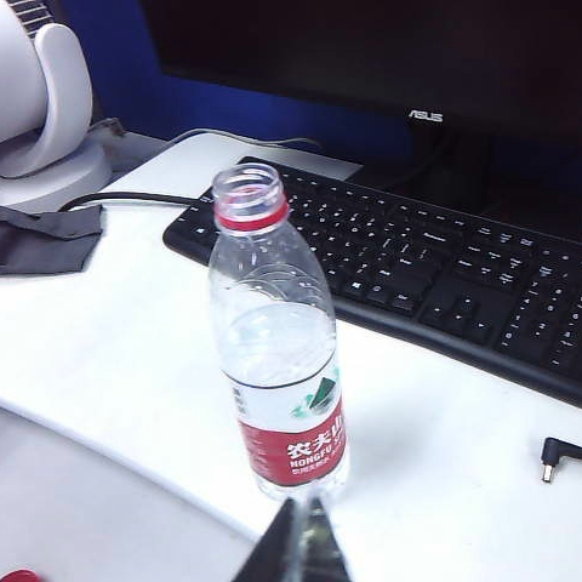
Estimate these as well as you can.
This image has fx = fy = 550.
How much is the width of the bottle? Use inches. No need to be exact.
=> 2 inches
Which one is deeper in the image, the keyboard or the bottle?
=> the keyboard
